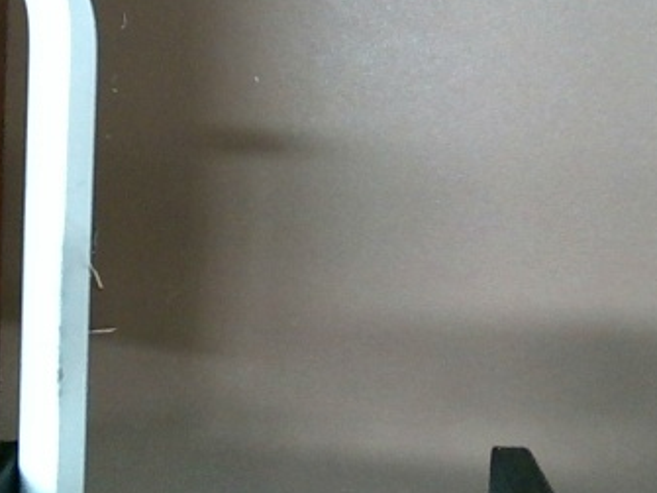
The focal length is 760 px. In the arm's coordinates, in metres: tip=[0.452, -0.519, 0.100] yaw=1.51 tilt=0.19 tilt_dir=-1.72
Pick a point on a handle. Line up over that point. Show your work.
Handle: at (55, 287)
Where the gripper would land: (344, 330)
Offset right in the image ≈ -0.026 m
Offset up in the image ≈ 0.047 m
Image right, in the arm's axes = (cos(yaw), sin(yaw)) = (cos(1.51), sin(1.51)) = (0.061, 0.998)
Image up, in the arm's axes = (-sin(yaw), cos(yaw)) = (-0.998, 0.061)
Move = offset right × image right + offset up × image up = -0.026 × (0.061, 0.998) + 0.047 × (-0.998, 0.061) = (-0.048, -0.023) m
New position = tip + move = (0.452, -0.519) + (-0.048, -0.023) = (0.404, -0.542) m
Length of the move = √((-0.048)² + (-0.023)²) = 0.053 m
Lined up before moving (within 0.02 m)? 0.053 ≥ 0.02, so no
